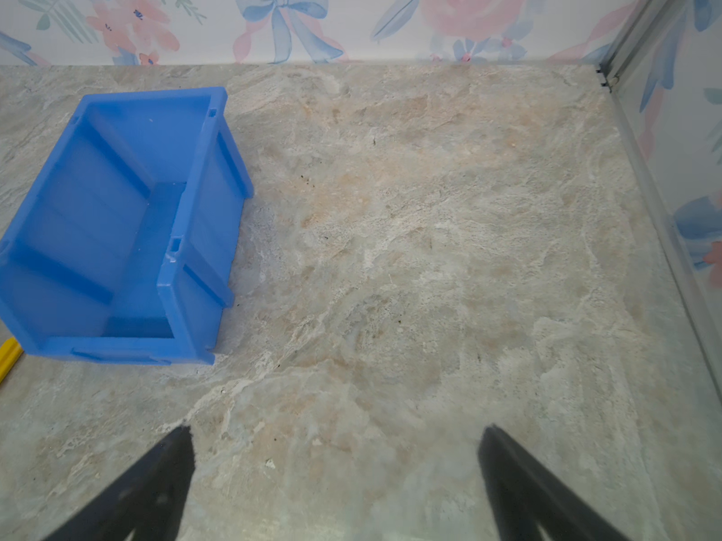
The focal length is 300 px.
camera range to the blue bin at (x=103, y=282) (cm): 32.5
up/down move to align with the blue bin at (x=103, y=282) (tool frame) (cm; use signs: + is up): -7.2
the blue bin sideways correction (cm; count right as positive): -25.2
